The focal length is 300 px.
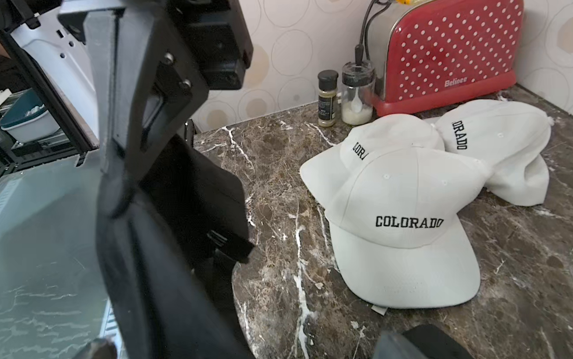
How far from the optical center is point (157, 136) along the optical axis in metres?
0.16

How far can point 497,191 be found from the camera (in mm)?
491

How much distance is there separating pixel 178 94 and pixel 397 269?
1.157ft

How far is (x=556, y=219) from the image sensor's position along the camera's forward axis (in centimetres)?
46.3

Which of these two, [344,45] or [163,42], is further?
[344,45]

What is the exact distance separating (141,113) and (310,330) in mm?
333

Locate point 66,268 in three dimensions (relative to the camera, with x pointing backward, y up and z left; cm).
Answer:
(-47.7, -14.8, 39.5)

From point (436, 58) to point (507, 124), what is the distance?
6.66 inches

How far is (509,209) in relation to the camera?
481 mm

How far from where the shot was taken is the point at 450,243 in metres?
0.44

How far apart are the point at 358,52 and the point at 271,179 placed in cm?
27.9

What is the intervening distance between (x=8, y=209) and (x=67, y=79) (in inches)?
19.50

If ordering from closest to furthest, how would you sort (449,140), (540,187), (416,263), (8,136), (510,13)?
1. (416,263)
2. (540,187)
3. (449,140)
4. (510,13)
5. (8,136)

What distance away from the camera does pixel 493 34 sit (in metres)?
0.60

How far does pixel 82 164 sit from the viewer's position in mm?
693

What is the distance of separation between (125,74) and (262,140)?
530 mm

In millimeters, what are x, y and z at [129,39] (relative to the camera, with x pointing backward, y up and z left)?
(-140, 66, 80)

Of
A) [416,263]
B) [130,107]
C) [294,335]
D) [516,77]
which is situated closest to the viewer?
[130,107]

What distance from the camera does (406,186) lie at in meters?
0.40

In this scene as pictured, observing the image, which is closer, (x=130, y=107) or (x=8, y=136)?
(x=130, y=107)

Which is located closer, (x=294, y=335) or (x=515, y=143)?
(x=294, y=335)

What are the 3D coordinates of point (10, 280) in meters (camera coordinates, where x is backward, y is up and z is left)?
(-0.468, -0.171, 0.500)

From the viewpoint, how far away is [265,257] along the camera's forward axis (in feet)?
1.51
